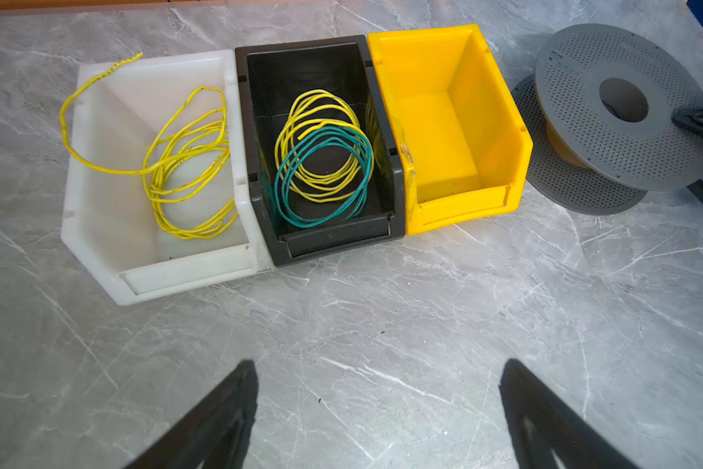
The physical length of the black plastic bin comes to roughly 18.4 centimeters.
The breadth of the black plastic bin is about 11.9 centimeters.
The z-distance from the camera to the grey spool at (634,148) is 27.1 centimeters.
